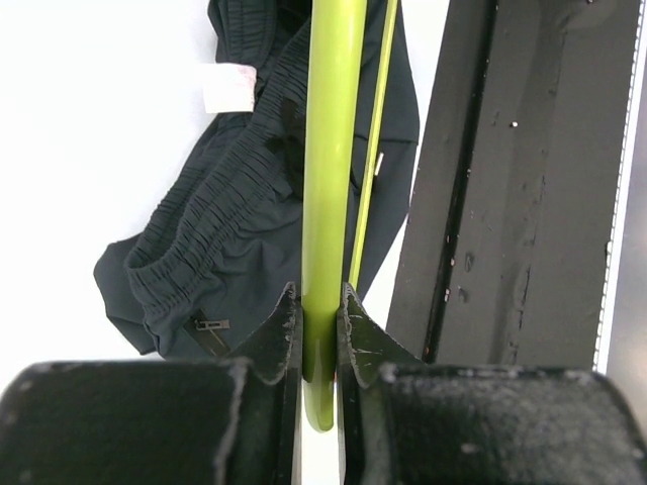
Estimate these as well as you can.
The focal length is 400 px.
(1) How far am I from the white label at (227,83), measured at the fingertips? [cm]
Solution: 20.1
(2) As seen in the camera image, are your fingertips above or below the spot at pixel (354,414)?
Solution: above
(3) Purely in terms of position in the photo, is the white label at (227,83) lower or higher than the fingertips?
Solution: higher
